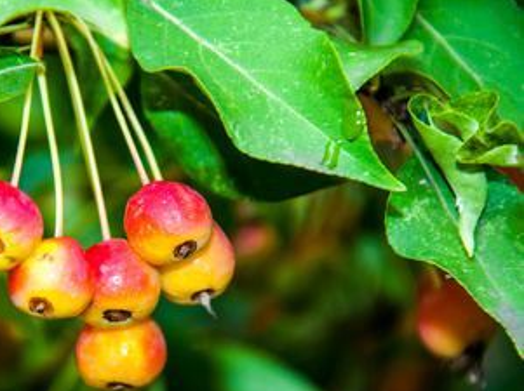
what depth is the green leaf at pixel (x=214, y=145) at
Use centimeters. Number only.
24.6

How far into the scene is the red and yellow crabapple at pixel (x=201, y=273), counting from the camera (centimeters)? Number only.
22.7

camera to the fruit stem at pixel (x=80, y=122) distance pls
Use centimeters. Number only.
23.7

If I'm looking through this camera, how far away is the crabapple cluster at pixel (x=101, y=271) (centimeters)? Number only.
22.2

What's the spatial distance between the green leaf at pixel (x=214, y=145) and the red and yellow crabapple at pixel (x=201, y=273) (centimeters)? Number only.
3.2

Under 10 centimetres from the camera, the spot at pixel (x=277, y=178)?
no

